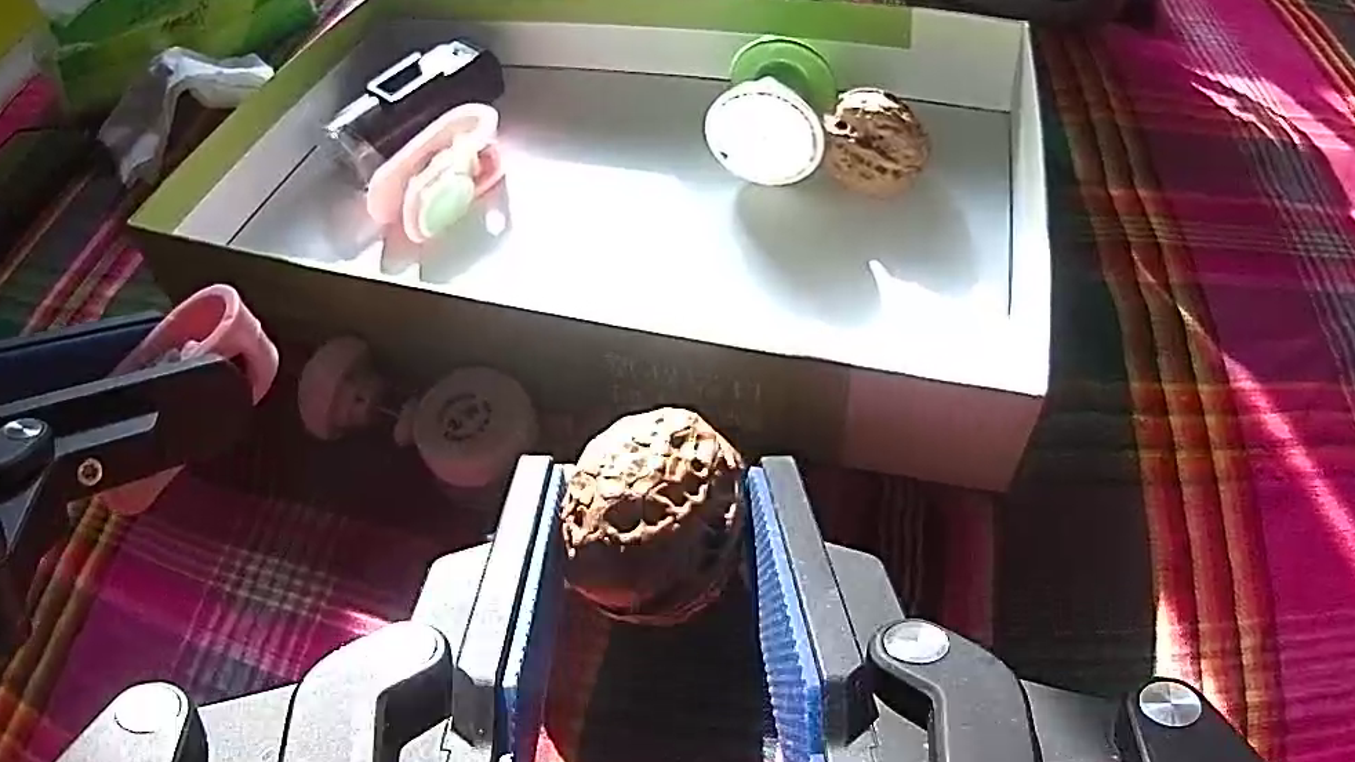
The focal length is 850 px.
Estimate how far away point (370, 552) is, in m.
0.18
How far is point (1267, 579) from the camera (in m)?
0.14
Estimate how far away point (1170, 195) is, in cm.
22.9
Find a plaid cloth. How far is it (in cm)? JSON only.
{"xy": [1339, 474], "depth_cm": 15.2}
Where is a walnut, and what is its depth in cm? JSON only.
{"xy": [656, 486], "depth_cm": 10.7}
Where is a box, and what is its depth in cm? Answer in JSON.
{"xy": [817, 318], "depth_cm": 21.0}
